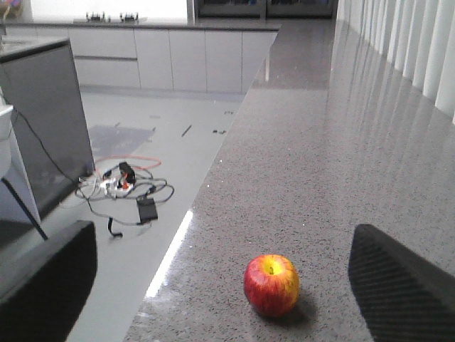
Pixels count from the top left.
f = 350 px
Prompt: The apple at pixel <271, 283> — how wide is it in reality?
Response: 6.9 cm.

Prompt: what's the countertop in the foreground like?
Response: it's a shiny, dark grey speckled surface that looks like stone.

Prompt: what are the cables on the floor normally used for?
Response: they're normally used to carry power or data between devices.

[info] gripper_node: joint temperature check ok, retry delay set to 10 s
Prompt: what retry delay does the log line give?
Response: the retry delay is set to 10 s.

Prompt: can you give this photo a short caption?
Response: a lone red apple on a speckled counter

